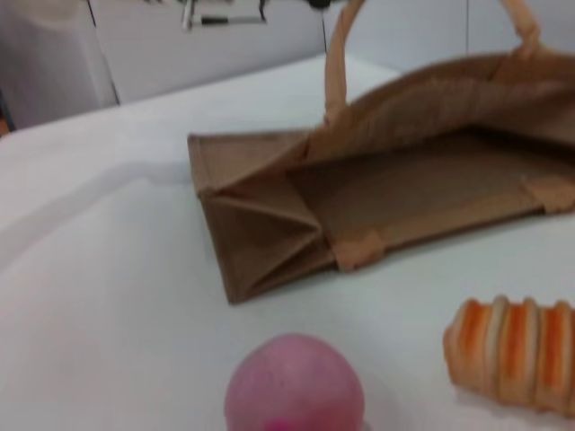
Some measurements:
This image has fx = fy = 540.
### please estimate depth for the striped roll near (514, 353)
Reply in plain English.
It's roughly 11.4 inches from the lens.

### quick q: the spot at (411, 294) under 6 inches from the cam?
No.

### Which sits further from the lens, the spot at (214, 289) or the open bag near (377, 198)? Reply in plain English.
Farther: the open bag near (377, 198)

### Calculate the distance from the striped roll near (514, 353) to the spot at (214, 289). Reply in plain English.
roughly 8.8 inches

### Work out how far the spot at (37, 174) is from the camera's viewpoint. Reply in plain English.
That's 26.1 inches.

